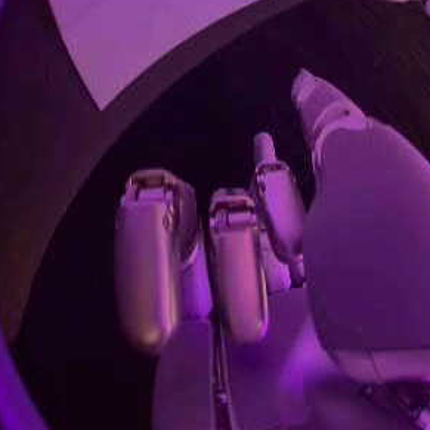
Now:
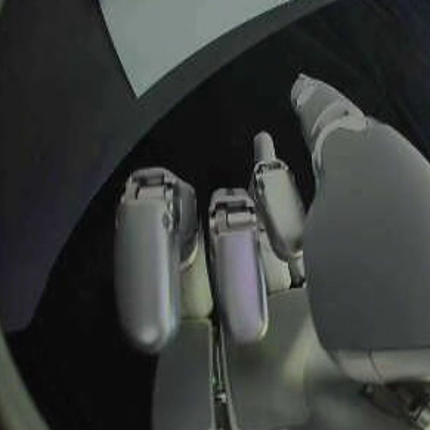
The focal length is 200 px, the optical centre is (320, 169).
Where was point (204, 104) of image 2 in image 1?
[170, 110]
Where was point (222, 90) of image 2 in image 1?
[187, 96]
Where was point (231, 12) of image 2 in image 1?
[190, 19]
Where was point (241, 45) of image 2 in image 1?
[206, 49]
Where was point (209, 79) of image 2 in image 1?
[174, 85]
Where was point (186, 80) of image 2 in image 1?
[150, 88]
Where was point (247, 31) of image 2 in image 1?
[211, 35]
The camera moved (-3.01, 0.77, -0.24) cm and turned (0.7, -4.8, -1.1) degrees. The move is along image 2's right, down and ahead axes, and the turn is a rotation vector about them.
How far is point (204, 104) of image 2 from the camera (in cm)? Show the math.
Match in image 1: (170, 110)
Lens distortion: too large to triangulate
Depth by eye ≈ 28.3 cm
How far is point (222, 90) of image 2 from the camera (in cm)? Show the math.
Match in image 1: (187, 96)
Lens distortion: too large to triangulate
Depth by eye ≈ 30.4 cm
